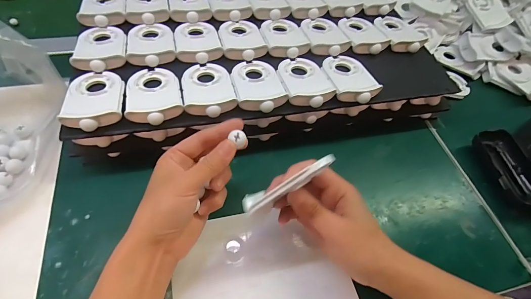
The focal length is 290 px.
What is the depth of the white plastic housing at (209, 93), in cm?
33.9
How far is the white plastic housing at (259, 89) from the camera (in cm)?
35.0
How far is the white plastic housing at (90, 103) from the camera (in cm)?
31.7
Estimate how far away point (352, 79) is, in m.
0.361
